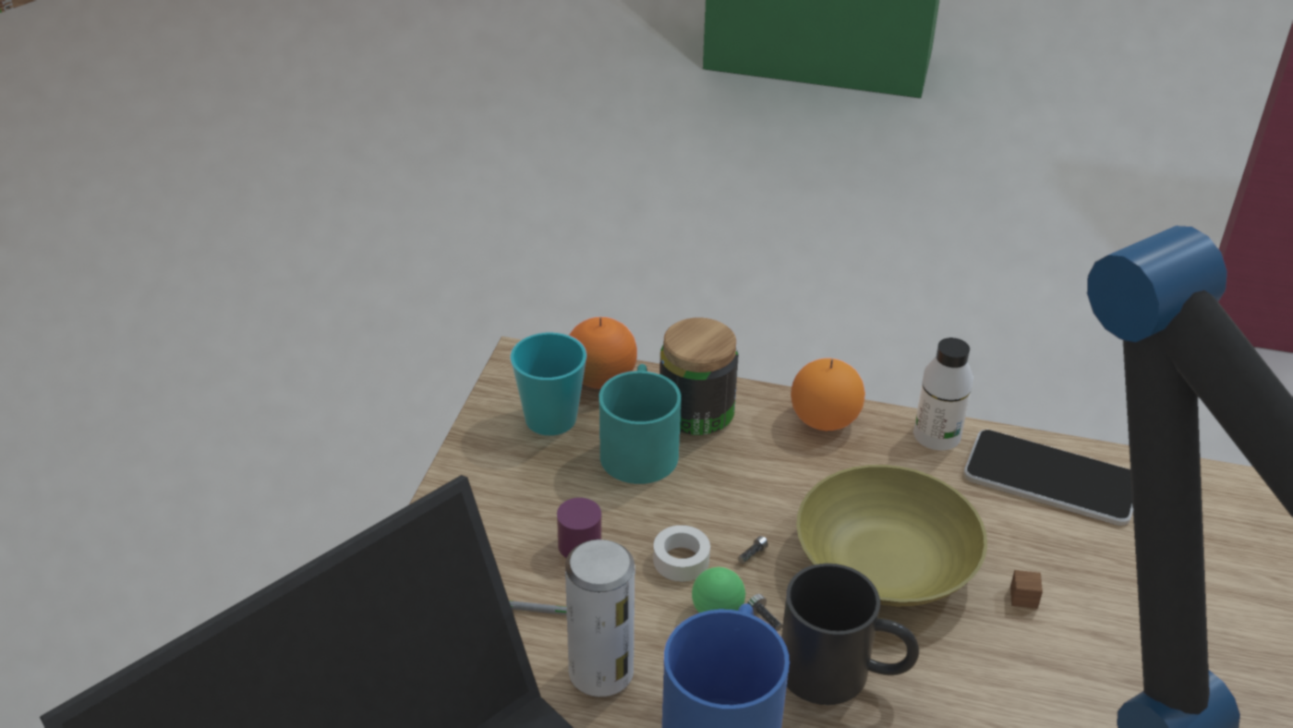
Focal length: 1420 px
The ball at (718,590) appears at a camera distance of 118 cm.
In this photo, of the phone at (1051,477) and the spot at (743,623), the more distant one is the phone at (1051,477).
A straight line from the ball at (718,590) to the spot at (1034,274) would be 203 cm long.
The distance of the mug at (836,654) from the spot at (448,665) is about 30 cm.
